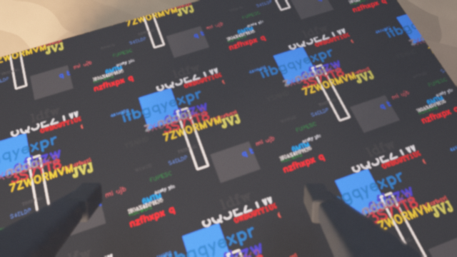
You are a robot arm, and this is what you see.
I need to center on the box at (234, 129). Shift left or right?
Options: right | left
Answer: right
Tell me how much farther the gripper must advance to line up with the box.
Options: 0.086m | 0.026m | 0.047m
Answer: 0.047m
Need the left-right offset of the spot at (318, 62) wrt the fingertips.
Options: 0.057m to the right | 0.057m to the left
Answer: 0.057m to the right
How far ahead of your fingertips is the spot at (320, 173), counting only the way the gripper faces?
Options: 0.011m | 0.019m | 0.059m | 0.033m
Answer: 0.033m
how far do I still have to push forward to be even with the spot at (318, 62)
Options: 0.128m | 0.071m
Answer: 0.071m
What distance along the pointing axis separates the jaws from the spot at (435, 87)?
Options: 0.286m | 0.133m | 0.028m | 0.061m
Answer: 0.061m
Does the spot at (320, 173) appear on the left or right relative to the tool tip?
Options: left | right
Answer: right
